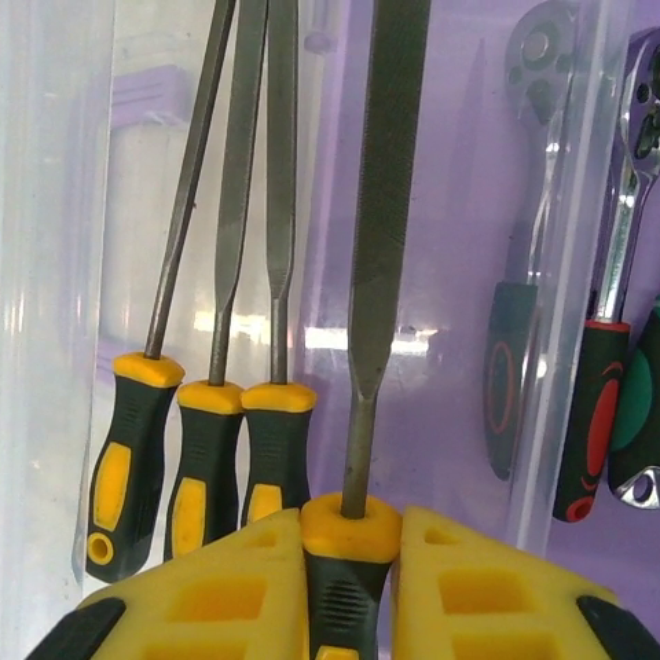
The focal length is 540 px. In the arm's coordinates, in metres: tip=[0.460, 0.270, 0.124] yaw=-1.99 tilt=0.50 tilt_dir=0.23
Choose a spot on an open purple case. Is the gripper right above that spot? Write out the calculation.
Open purple case: pixel (461, 165)
Where the gripper would land: (346, 540)
Gap right in the image ≈ 0.008 m
Gap up in the image ≈ 0.088 m
Image right, in the arm's axes = (cos(yaw), sin(yaw)) = (cos(-1.99), sin(-1.99)) = (-0.407, -0.913)
Image up, in the arm's axes = (-sin(yaw), cos(yaw)) = (0.913, -0.407)
Move = gap right × image right + gap up × image up = 0.008 × (-0.407, -0.913) + 0.088 × (0.913, -0.407) = (0.077, -0.043) m
Goal = tip + move = (0.460, 0.270) + (0.077, -0.043) = (0.537, 0.227) m
Length of the move = √(0.077² + (-0.043)²) = 0.088 m
Lined up (within 0.02 m)? 0.088 ≥ 0.02, so no
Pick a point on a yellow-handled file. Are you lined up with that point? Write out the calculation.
Yellow-handled file: pixel (388, 206)
Where the gripper would land: (346, 540)
Gap right in the image ≈ 0.008 m
Gap up in the image ≈ 0.055 m
Image right, in the arm's axes = (cos(yaw), sin(yaw)) = (cos(-1.99), sin(-1.99)) = (-0.407, -0.913)
Image up, in the arm's axes = (-sin(yaw), cos(yaw)) = (0.913, -0.407)
Move = gap right × image right + gap up × image up = 0.008 × (-0.407, -0.913) + 0.055 × (0.913, -0.407) = (0.047, -0.030) m
Goal = tip + move = (0.460, 0.270) + (0.047, -0.030) = (0.507, 0.240) m
Length of the move = √(0.047² + (-0.030)²) = 0.056 m
Lined up (within 0.02 m)? 0.056 ≥ 0.02, so no
